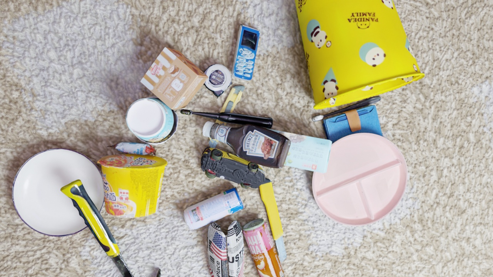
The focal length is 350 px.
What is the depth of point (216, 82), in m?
0.796
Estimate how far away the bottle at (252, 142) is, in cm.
77.7
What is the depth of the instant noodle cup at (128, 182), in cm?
75.3
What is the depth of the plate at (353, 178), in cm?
83.9
